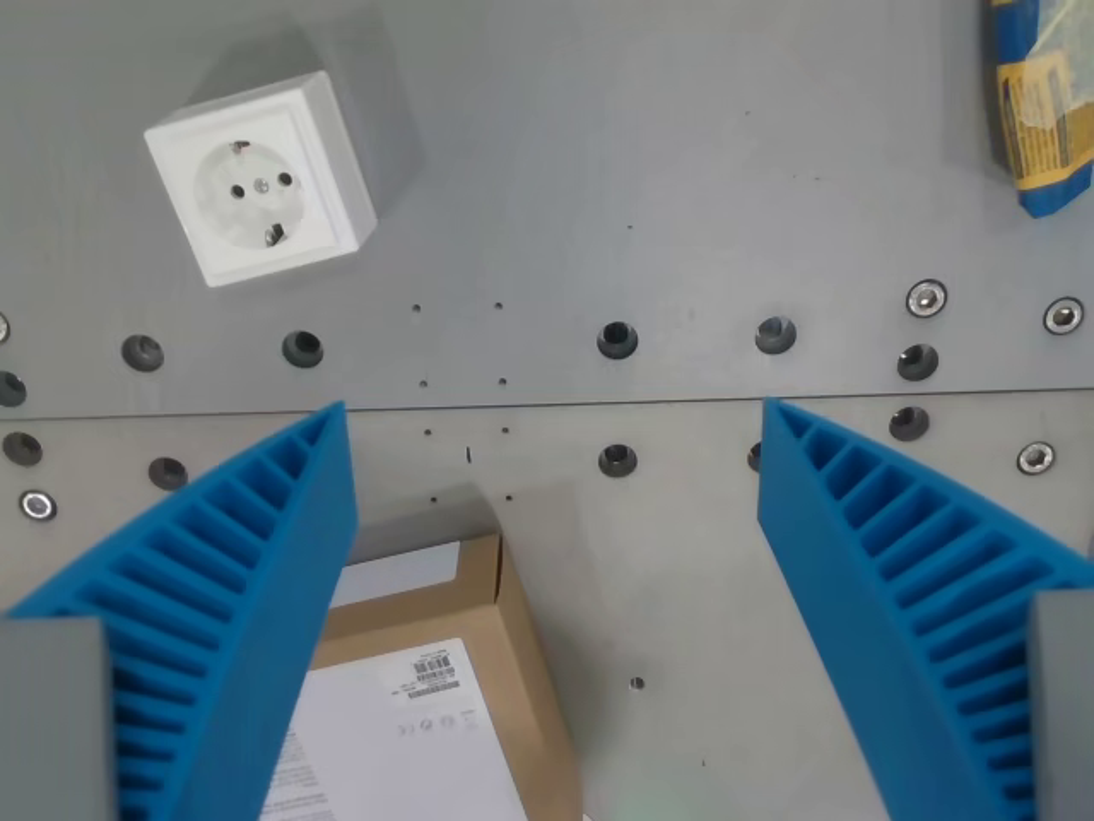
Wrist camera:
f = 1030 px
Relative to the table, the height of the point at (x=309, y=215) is 0.050 meters.
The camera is 0.432 meters above the table.
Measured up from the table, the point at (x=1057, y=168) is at 0.025 meters.
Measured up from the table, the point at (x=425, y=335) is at 0.000 meters.
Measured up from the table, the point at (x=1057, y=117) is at 0.025 meters.
